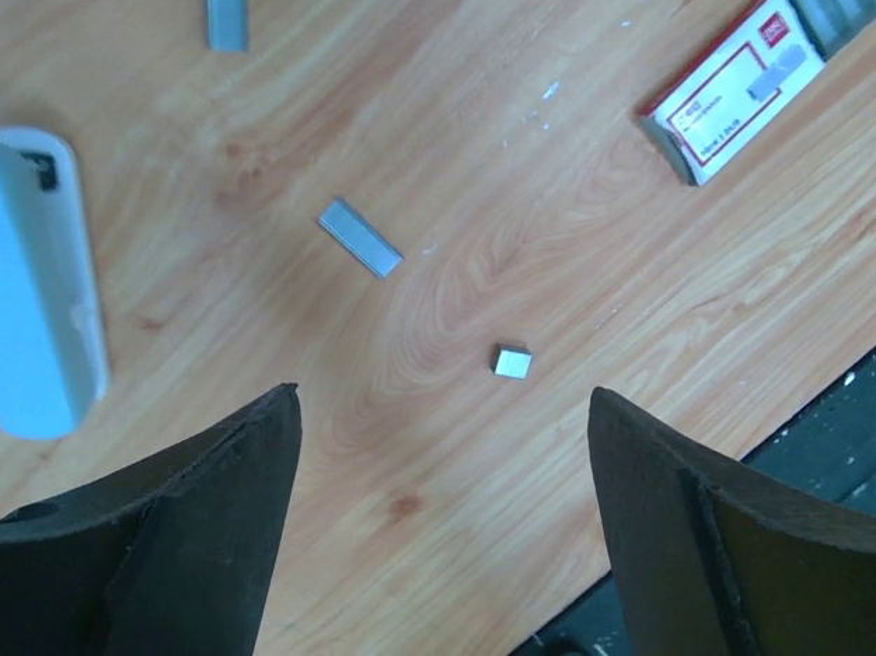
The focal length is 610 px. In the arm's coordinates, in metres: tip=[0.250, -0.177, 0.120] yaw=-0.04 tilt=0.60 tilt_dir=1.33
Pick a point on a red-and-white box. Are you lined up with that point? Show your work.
Red-and-white box: pixel (761, 60)
Where the gripper would land if lowered vertically: (406, 285)
Gap right in the picture: about 0.139 m
Gap up in the picture: about 0.092 m
Picture right, in the arm's axes = (cos(yaw), sin(yaw)) = (cos(-0.04), sin(-0.04)) = (0.999, -0.040)
Picture up, in the arm's axes = (-sin(yaw), cos(yaw)) = (0.040, 0.999)
Move = gap right * picture right + gap up * picture up = 0.139 * (0.999, -0.040) + 0.092 * (0.040, 0.999) = (0.143, 0.086) m
New position = tip + move = (0.250, -0.177) + (0.143, 0.086) = (0.393, -0.091) m
Distance to move = sqrt(0.143^2 + 0.086^2) = 0.167 m
Lined up (within 0.02 m)? 0.167 >= 0.02, so no
